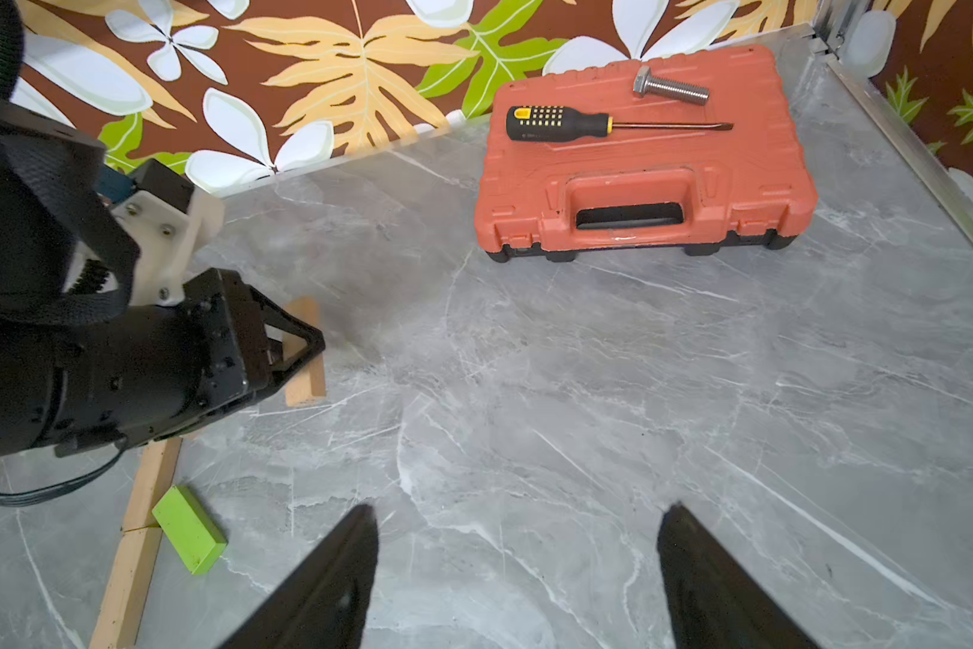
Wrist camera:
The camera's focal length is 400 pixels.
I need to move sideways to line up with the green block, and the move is 266 mm to the left.
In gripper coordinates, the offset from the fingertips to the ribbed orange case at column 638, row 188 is 102 mm to the right, 12 mm up and 280 mm forward.
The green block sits 327 mm from the camera.
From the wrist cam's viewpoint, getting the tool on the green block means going down.
